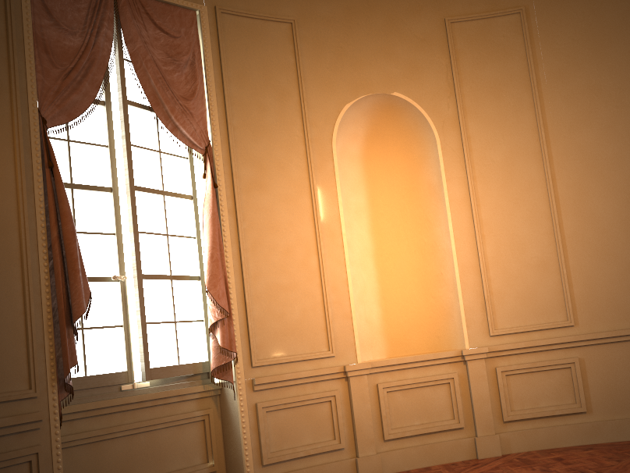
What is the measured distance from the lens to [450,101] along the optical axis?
6.00 m

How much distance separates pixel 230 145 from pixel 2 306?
6.85ft

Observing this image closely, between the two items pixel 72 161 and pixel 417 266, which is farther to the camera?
pixel 417 266

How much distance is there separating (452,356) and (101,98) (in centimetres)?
330

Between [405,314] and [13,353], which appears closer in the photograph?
[13,353]

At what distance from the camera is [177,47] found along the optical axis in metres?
5.27

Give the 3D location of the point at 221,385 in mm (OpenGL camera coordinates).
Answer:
(-696, -1114, -5204)

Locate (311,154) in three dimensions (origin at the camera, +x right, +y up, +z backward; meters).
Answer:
(-0.02, 0.66, -5.68)

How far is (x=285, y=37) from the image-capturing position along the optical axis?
583 cm

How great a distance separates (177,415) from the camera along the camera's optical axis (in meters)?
4.91

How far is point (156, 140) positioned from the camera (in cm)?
522

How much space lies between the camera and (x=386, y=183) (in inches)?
248

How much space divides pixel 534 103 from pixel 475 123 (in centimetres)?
54

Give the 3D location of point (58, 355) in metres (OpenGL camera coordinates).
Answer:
(-1.53, -0.71, -4.27)

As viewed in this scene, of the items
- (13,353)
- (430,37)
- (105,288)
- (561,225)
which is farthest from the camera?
(430,37)

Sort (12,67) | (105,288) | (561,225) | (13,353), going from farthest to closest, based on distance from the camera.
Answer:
1. (561,225)
2. (105,288)
3. (12,67)
4. (13,353)

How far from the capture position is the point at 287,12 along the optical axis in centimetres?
588

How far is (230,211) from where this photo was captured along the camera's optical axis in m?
5.29

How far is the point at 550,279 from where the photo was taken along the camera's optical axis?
18.6 ft

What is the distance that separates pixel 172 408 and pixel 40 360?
1.14m

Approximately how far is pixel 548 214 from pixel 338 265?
1.85 metres

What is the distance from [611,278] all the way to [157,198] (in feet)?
12.0
